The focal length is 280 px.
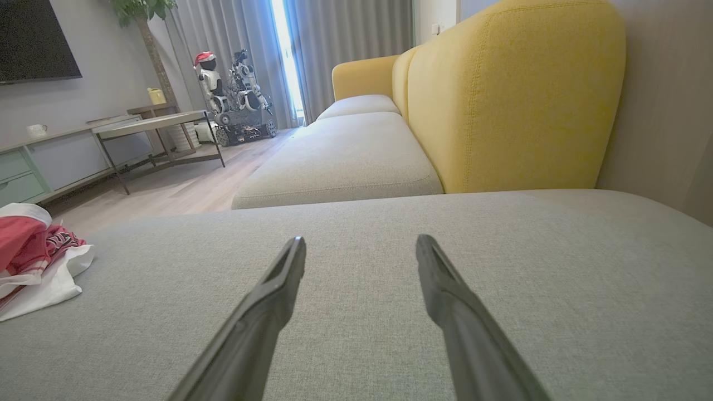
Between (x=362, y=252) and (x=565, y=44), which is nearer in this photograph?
(x=362, y=252)

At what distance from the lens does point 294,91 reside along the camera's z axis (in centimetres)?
367.6

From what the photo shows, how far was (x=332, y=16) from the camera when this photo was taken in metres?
3.263

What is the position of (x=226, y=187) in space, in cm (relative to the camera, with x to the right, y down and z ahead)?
(-90.2, -24.3, 188.8)

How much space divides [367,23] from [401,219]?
12.303 feet

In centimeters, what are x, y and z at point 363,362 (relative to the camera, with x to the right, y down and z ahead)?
(0.5, 11.1, 21.6)

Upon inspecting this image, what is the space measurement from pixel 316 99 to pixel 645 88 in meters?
3.697

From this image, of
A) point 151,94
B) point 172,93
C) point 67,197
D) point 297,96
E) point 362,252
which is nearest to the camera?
point 362,252

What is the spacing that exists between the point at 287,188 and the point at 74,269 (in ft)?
1.413

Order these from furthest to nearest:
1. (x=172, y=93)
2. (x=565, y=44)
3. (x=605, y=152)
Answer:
1. (x=172, y=93)
2. (x=605, y=152)
3. (x=565, y=44)

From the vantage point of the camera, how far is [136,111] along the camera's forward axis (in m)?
2.572

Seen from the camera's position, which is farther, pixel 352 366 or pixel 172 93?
pixel 172 93

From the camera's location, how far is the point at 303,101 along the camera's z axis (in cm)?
371.6

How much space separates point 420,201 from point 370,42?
143.20 inches

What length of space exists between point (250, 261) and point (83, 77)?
10.778ft

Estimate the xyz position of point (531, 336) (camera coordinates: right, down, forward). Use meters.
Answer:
(0.140, 0.091, 0.216)

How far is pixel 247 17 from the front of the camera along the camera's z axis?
3.301 metres

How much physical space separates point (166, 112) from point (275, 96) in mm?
1378

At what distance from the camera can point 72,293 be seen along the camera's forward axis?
332 millimetres

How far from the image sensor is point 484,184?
0.603 meters

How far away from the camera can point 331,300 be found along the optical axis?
0.274m

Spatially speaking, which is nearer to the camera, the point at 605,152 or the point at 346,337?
the point at 346,337

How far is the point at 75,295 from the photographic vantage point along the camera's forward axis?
335 millimetres
